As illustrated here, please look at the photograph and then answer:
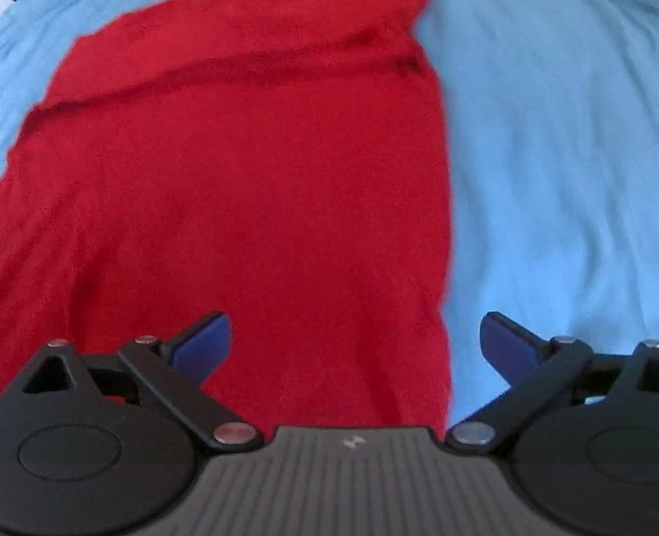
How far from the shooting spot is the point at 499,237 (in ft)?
0.740

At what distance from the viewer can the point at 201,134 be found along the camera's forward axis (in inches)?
11.80

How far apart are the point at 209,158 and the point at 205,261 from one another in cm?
8.7

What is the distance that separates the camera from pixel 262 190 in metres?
0.265

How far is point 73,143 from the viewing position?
0.328m

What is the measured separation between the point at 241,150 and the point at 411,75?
14.4 cm

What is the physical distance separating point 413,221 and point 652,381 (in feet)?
0.584

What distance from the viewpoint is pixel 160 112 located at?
1.057ft

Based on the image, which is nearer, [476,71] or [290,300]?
[290,300]

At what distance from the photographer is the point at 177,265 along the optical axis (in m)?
0.249

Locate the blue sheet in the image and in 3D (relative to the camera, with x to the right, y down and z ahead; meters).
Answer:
(592,189), at (0.174, -0.049, 0.228)

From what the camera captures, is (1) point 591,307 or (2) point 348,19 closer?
(1) point 591,307

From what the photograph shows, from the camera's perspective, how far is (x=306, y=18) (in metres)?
0.349

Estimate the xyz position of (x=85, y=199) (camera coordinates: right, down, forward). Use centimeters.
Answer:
(-20.2, -5.2, 29.2)

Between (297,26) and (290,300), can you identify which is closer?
(290,300)

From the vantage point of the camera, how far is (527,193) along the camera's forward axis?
23.6cm

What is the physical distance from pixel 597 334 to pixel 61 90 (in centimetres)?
55.7

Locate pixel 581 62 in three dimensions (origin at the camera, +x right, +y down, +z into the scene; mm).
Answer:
(225, -180, 281)
